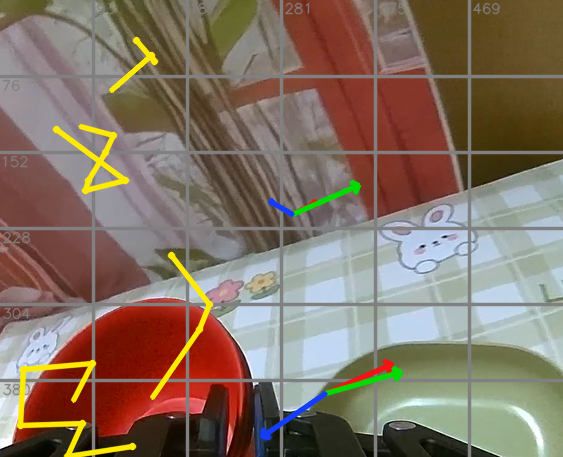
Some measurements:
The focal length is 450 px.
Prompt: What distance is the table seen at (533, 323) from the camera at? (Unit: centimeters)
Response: roughly 26.9 cm

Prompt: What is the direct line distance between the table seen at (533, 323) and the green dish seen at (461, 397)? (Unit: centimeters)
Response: roughly 8.4 cm

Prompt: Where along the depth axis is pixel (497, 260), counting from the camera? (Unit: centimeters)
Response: roughly 33.0 cm

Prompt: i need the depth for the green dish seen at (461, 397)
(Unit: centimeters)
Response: roughly 23.2 cm

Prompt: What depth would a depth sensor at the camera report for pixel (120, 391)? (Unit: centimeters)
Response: roughly 18.3 cm

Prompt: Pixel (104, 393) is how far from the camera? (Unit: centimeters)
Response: roughly 18.0 cm

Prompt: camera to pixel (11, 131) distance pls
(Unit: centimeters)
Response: roughly 41.6 cm

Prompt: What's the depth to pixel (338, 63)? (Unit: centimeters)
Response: roughly 39.7 cm

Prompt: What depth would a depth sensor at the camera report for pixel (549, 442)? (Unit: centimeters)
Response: roughly 18.6 cm

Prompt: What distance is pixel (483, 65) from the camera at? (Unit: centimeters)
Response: roughly 40.2 cm

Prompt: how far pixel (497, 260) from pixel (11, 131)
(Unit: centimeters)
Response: roughly 47.8 cm

